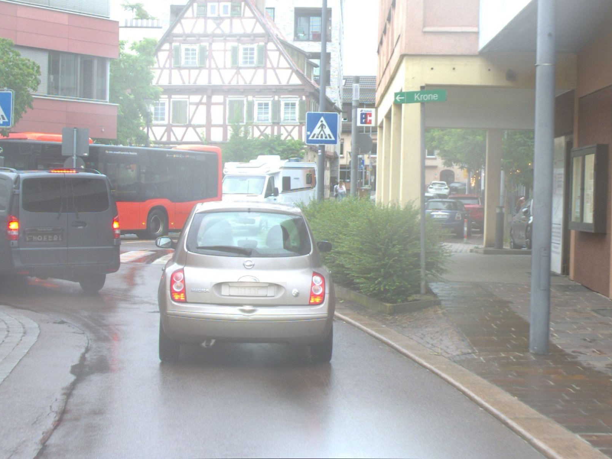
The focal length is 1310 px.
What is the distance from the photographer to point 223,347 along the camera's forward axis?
11.9m

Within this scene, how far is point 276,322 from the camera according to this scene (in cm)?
1167

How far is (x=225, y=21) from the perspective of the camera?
7018 centimetres

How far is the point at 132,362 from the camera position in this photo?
12222mm

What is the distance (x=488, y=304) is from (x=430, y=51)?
5.04m

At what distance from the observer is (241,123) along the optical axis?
7032cm

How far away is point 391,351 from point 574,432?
4.91 metres

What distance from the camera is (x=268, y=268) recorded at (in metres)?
11.8

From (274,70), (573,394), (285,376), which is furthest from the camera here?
(274,70)

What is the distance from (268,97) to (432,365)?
58.2 metres

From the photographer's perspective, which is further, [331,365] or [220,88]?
[220,88]

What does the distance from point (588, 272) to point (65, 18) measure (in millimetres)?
28425

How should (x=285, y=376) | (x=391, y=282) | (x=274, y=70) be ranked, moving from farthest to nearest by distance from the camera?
(x=274, y=70) > (x=391, y=282) > (x=285, y=376)

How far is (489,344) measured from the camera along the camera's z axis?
1325 cm

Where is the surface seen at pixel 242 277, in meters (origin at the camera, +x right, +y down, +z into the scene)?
(-0.57, 0.43, 11.75)

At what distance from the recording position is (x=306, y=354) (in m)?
11.9

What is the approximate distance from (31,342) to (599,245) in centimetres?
904

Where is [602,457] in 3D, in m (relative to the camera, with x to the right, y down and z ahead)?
(1.76, 1.34, 7.80)

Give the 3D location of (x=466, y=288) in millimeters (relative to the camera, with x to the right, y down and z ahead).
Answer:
(2341, 858, 19120)

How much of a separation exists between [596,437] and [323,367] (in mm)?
3770

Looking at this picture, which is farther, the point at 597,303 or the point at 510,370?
the point at 597,303

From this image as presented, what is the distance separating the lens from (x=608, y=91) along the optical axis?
18.8 meters
